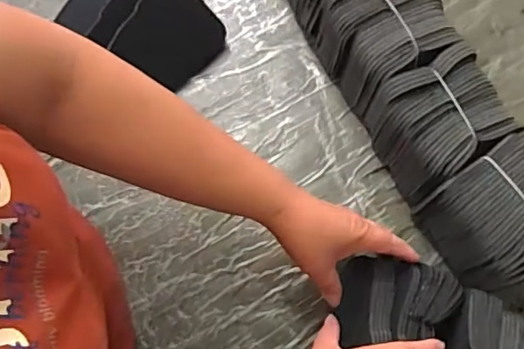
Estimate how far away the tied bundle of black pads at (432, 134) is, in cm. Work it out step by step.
Edge pixels: (379, 160), (494, 89)
Physical span ≈ 14.8 cm
Span in the image = √((494 - 379)² + (160 - 89)²) = 135 px
Focal length ≈ 540 px
Depth = focal length · physical span / span in the image = 540 · 14.8 / 135 = 59.2 cm
